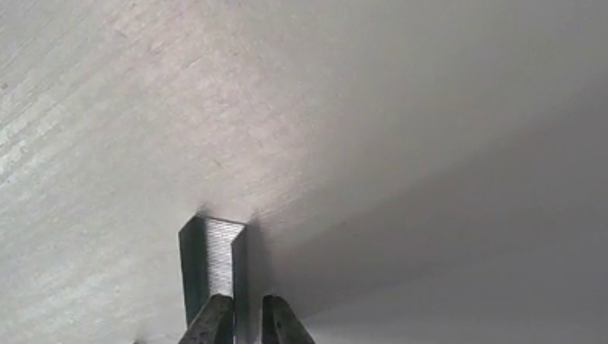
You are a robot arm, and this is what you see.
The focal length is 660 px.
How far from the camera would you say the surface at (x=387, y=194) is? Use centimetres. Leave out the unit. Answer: 12.6
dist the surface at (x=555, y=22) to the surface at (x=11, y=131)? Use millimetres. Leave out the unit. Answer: 115
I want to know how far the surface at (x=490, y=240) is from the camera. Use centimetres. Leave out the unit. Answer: 12.4
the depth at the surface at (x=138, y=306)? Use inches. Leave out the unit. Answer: 6.4
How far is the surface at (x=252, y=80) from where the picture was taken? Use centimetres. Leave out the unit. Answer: 12.5
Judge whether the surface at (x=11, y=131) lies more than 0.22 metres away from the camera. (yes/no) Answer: no
